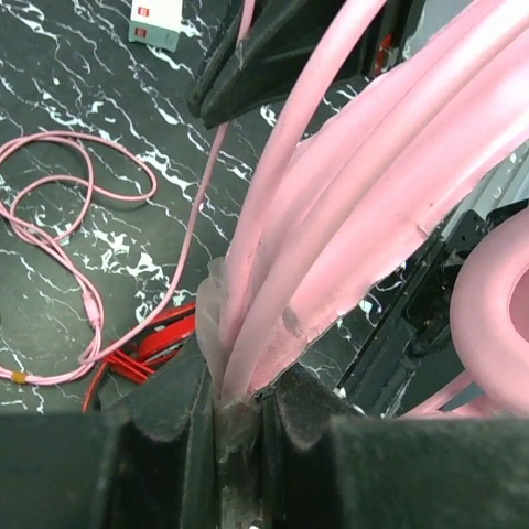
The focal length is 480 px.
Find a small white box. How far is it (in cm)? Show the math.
Pixel: (166, 28)
Endpoints: (129, 25), (181, 25)
Size in the image = 181 − 129 = 52 px
Real size ≈ 5.7 cm
Depth = focal length × real size / size in the image = 480 × 5.7 / 52 = 52.6 cm
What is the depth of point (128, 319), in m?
0.47
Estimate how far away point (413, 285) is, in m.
0.59
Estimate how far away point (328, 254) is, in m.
0.09
